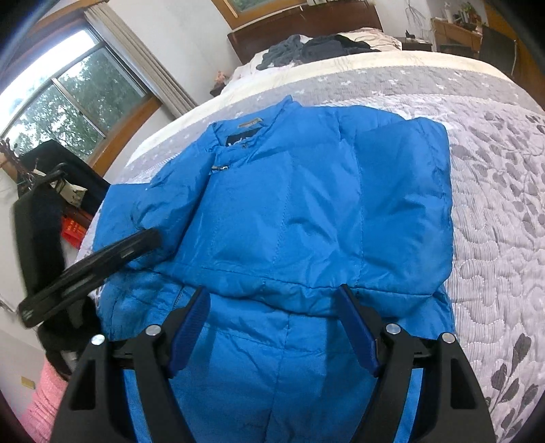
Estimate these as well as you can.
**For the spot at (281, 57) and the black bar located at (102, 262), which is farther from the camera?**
The spot at (281, 57) is the more distant one.

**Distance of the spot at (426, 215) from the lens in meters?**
Looks like 0.098 m.

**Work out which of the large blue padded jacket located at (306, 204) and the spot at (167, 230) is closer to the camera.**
That would be the large blue padded jacket located at (306, 204).

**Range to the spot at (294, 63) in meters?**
Looks like 1.390 m.

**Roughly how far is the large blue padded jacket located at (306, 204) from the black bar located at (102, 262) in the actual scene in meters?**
Looks like 0.169 m.

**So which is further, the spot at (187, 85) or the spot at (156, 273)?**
I think the spot at (187, 85).

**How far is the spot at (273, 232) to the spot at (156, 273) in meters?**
It comes to 0.150 m.

